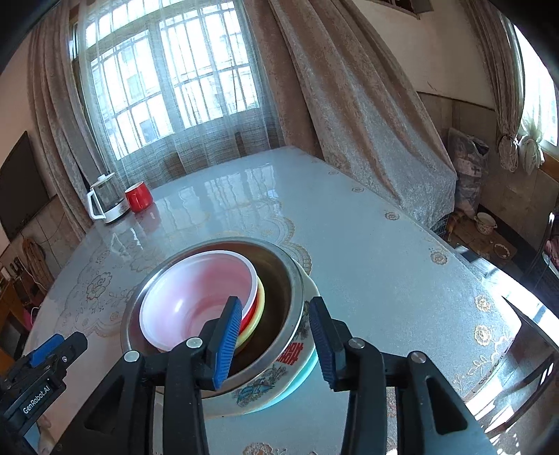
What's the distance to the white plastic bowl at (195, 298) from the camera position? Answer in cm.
21.9
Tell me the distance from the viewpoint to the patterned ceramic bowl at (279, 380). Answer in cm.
13.0
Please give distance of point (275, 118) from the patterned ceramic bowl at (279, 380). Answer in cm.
111.7
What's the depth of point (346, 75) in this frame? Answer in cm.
66.7
